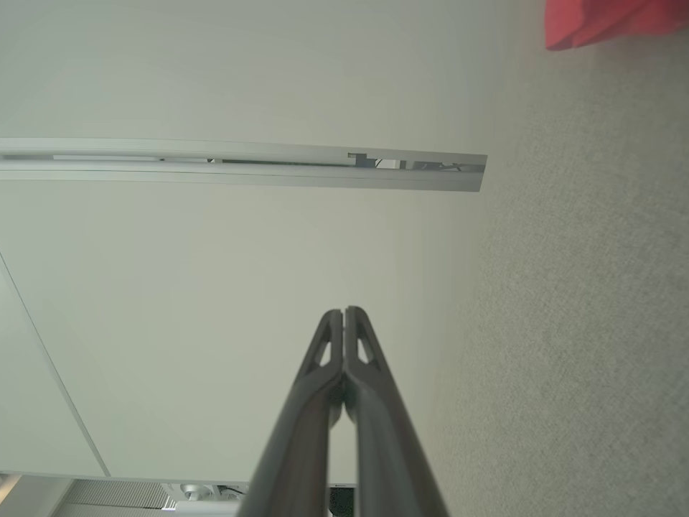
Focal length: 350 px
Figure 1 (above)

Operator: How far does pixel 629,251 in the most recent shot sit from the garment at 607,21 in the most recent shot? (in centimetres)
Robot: 9.9 centimeters
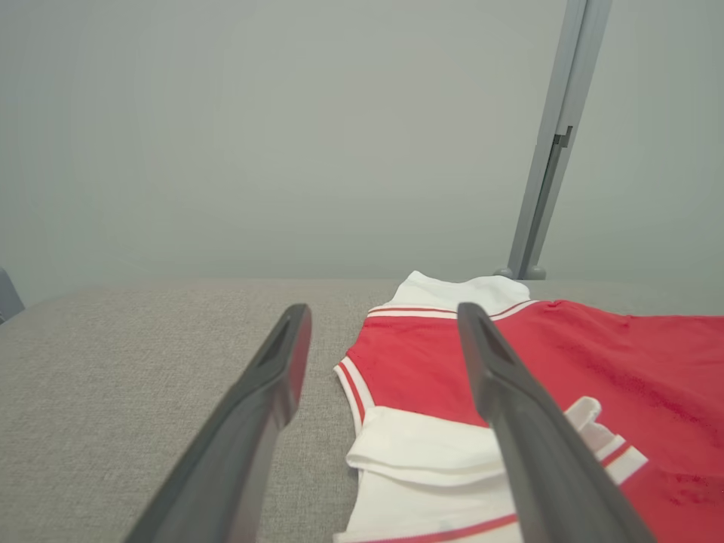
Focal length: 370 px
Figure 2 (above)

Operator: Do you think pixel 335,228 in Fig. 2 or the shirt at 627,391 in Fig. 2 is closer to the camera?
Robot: the shirt at 627,391 in Fig. 2
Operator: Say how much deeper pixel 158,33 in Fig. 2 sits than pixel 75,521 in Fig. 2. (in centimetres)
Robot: 36.9 centimeters
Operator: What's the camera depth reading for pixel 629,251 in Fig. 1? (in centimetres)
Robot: 16.8 centimeters
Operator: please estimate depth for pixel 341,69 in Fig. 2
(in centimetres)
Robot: 56.7 centimeters
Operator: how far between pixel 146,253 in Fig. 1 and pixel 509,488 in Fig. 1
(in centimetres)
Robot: 74.2 centimeters
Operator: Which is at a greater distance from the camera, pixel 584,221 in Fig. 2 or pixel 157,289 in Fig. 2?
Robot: pixel 584,221 in Fig. 2
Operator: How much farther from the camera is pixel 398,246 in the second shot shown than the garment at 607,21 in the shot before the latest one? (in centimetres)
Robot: 54.8 centimeters
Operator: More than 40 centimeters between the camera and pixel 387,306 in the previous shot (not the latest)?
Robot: yep
